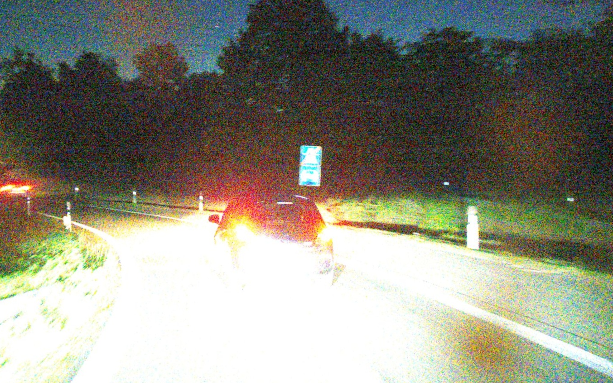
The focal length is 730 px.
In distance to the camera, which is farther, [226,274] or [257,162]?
[257,162]

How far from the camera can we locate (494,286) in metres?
11.7

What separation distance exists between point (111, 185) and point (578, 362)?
229ft

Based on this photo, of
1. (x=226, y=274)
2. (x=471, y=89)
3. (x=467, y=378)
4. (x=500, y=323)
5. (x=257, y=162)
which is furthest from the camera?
(x=257, y=162)

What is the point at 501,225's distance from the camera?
1489 inches

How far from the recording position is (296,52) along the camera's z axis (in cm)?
4146

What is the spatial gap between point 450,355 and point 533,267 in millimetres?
8026

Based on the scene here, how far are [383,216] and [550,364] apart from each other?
34.2 m

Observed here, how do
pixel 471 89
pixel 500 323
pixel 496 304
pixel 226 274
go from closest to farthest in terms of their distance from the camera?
pixel 500 323 < pixel 496 304 < pixel 226 274 < pixel 471 89

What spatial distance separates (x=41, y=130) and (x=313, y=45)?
151 ft

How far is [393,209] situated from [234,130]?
9954 millimetres

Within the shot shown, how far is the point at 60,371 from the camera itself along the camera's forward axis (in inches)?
227

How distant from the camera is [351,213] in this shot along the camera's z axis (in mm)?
37609

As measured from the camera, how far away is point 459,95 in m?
30.9

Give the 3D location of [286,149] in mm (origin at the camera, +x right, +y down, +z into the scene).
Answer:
(-1217, -2364, 43137)

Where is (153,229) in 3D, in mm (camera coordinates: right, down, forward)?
(-5729, 1370, 27301)

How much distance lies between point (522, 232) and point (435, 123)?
23.1ft

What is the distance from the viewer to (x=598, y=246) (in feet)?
103

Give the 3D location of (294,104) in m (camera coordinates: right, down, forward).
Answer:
(-0.77, -5.11, 45.12)

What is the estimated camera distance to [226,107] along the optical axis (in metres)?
41.9

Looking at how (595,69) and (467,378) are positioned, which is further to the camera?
(595,69)

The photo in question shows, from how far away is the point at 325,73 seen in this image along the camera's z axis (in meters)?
36.6

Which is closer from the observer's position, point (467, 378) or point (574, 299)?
point (467, 378)
